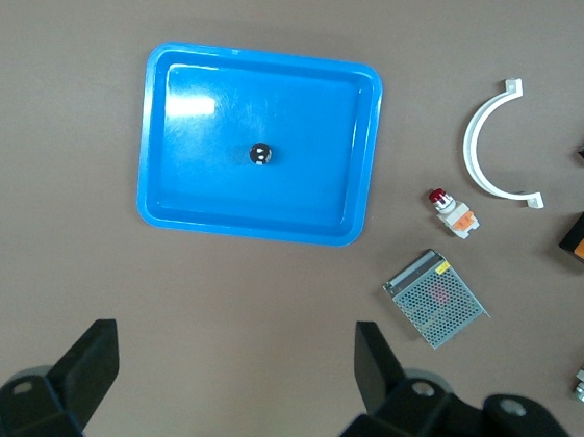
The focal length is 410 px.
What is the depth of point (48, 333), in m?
0.643
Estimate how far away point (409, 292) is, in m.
0.603
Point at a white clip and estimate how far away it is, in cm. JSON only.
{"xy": [513, 85], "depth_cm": 58.8}
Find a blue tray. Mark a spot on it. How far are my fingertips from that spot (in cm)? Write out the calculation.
Where the fingertips would meet: at (236, 344), depth ≈ 16.4 cm
Blue tray: at (218, 101), depth ≈ 59.7 cm
Forward = object depth - fingertip depth = 59.7 - 16.4 = 43.3 cm
Right of the fingertips ≈ -5.4 cm
Down from the fingertips ≈ -19.6 cm
Total distance = √(forward² + right² + down²) = √(43.3² + (-5.4)² + (-19.6)²) = 47.8 cm
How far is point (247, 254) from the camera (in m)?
0.630
